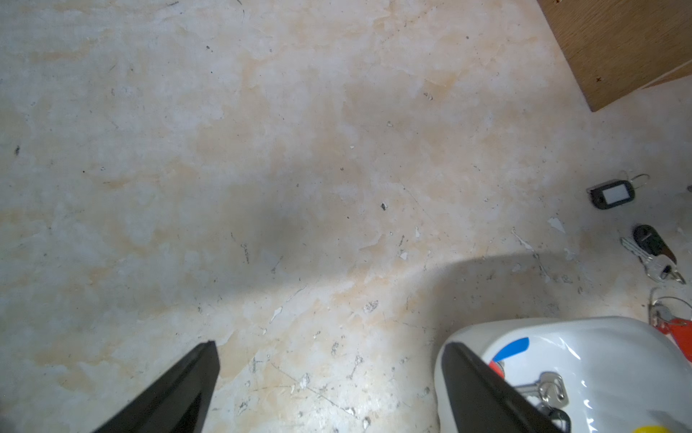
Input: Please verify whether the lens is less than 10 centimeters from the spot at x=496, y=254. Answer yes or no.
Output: No.
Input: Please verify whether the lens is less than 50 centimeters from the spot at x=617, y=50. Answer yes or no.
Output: Yes.
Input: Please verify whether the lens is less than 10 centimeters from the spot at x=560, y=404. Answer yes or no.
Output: No.
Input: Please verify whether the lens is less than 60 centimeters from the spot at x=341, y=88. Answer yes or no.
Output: Yes.
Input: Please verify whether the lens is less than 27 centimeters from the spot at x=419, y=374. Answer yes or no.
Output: Yes.
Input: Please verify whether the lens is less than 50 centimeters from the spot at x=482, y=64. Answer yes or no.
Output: Yes.
